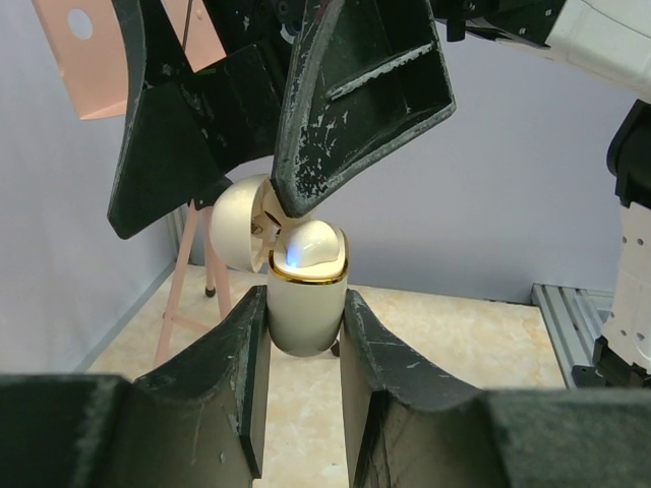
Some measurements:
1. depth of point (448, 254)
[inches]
I'd say 33.7 inches.
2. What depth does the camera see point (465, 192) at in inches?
It's roughly 31.0 inches from the lens.
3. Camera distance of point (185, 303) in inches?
The camera is 31.8 inches from point (185, 303).
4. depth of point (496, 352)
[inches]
Its depth is about 27.8 inches.
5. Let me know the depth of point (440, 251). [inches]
It's 33.6 inches away.
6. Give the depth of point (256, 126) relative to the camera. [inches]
About 8.2 inches from the camera.
